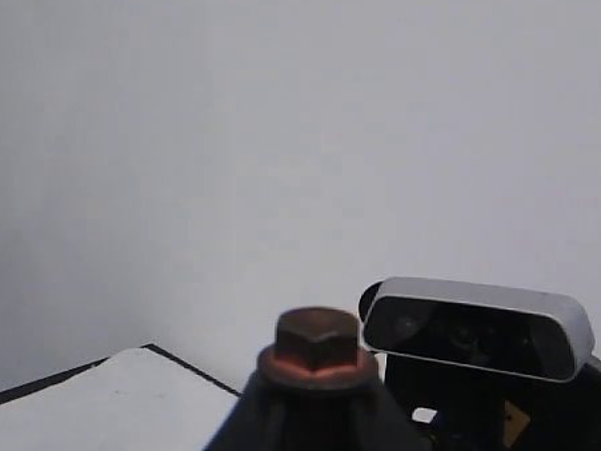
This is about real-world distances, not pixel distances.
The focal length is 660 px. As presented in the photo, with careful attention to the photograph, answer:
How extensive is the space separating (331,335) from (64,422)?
69.8 cm

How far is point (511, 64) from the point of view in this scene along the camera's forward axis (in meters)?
0.657

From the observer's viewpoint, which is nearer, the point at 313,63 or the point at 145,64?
the point at 313,63

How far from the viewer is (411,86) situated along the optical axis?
706mm

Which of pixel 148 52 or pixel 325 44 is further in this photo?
pixel 148 52

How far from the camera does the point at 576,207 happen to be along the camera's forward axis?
65.0 cm

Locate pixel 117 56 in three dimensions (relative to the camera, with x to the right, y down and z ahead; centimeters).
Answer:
(-24.3, -22.4, 88.3)

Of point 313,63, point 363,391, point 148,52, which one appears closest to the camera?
point 363,391

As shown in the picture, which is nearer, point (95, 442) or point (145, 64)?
point (95, 442)

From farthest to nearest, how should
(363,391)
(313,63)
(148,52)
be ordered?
(148,52) > (313,63) > (363,391)

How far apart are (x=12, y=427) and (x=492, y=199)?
0.550 meters

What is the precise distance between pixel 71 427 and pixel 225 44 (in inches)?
18.63

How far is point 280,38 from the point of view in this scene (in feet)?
2.519

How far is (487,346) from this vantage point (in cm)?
22.8

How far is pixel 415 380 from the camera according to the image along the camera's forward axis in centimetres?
25.2

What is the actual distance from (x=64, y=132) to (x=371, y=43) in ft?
1.564

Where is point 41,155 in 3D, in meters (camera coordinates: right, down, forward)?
(-0.380, -0.103, 0.973)

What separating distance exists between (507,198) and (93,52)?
1.900ft

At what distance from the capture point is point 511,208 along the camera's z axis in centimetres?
67.9

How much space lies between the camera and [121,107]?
893 millimetres

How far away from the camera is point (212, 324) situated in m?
0.881

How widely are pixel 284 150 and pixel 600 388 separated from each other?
0.581 metres

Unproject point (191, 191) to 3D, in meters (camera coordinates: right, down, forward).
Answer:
(-0.143, -0.044, 0.860)
